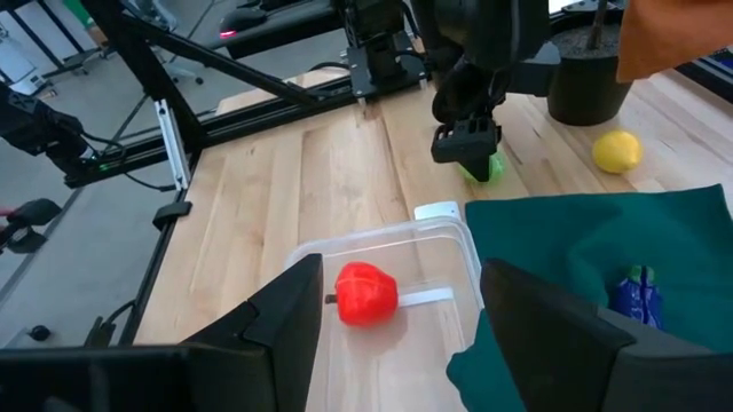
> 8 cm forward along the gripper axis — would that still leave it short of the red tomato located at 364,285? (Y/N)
Y.
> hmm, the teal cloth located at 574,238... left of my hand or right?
Right.
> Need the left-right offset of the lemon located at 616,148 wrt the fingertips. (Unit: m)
Right 0.249 m.
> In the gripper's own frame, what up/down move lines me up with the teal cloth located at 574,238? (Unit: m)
Down 0.094 m.
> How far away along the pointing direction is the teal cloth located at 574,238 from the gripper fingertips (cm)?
~22.7 cm.
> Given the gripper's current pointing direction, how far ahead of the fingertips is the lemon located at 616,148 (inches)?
~11.2 in.
